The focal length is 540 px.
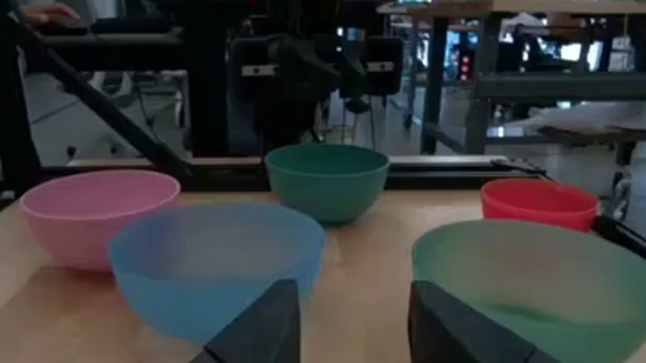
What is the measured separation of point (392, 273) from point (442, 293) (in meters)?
0.433

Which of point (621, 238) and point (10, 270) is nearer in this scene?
point (10, 270)

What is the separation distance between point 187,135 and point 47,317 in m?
0.732

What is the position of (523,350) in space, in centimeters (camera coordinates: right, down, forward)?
(2.7, 2.3, 7.4)

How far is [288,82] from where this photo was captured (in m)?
0.560

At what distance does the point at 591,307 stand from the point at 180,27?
2.876 ft

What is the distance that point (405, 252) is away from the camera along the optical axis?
571 mm

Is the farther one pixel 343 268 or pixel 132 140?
pixel 132 140

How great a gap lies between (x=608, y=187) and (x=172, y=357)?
11.266ft

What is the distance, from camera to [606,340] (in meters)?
0.318

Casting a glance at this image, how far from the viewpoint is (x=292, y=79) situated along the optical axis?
0.558m

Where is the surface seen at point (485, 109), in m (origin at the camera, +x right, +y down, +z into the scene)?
(0.695, -0.308, 2.389)

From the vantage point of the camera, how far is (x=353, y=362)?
38.6 centimetres

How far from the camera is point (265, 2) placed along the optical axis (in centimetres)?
63.7

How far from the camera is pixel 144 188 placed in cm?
58.1

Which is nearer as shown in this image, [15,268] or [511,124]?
[15,268]

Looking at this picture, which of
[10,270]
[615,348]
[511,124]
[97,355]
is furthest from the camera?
[511,124]

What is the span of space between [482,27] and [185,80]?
5.399ft

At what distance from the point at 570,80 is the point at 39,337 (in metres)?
2.392

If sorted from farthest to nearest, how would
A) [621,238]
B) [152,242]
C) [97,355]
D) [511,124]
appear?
1. [511,124]
2. [621,238]
3. [152,242]
4. [97,355]

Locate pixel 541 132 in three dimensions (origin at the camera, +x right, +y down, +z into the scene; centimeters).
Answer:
(107.5, -23.8, 273.4)

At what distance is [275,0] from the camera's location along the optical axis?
2.038 ft

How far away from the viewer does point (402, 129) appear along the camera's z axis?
3.582 m
